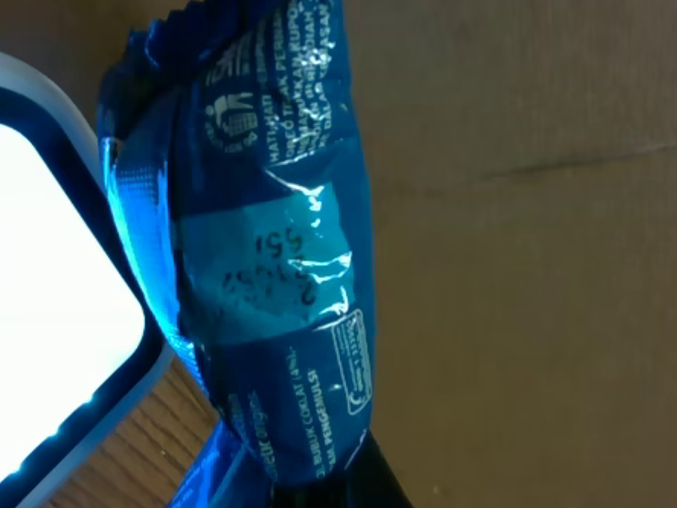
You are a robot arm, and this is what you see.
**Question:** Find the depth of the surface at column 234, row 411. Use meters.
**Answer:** Looks like 0.063 m.

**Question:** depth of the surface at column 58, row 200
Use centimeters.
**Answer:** It's 9.9 cm away.

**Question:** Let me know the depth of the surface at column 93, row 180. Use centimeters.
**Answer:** Approximately 10.4 cm.

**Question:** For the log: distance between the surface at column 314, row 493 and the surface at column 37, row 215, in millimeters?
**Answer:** Roughly 77 mm in a straight line.

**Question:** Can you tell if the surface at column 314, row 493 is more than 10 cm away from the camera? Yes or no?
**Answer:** No

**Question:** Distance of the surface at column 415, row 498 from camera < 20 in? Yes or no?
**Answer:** Yes

